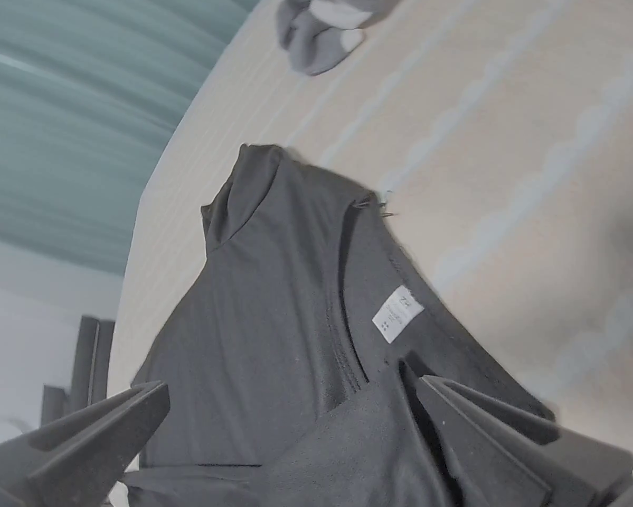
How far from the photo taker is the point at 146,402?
2.81 inches

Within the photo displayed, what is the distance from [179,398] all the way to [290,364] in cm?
25.0

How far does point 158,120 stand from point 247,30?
89.0 centimetres

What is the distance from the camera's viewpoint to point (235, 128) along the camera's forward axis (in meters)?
0.478

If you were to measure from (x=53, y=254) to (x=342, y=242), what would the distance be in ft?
8.874

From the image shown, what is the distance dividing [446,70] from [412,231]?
135 mm

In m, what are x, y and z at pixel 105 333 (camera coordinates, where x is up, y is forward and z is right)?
(-0.682, 1.837, -1.744)

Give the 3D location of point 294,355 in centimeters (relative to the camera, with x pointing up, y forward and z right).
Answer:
(-8.2, 21.4, -1.7)

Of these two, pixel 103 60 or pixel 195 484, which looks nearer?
pixel 195 484

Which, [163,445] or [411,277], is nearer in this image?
[411,277]

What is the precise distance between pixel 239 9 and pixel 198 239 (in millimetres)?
1315

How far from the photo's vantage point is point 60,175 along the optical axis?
129.5cm

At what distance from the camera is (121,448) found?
2.19 inches

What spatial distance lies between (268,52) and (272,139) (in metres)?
0.303

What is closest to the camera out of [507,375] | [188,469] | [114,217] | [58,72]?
[507,375]

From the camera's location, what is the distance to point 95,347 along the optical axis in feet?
5.649

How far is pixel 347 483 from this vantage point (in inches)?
5.78

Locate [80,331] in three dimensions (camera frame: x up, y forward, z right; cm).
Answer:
(-65.7, 170.3, -190.7)

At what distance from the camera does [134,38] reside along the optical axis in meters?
0.940

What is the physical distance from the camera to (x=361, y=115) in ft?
0.776

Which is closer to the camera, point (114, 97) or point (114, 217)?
point (114, 97)

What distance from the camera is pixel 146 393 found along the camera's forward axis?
0.074m

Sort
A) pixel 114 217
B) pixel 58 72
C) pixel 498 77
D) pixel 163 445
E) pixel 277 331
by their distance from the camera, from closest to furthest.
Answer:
pixel 498 77
pixel 277 331
pixel 163 445
pixel 58 72
pixel 114 217
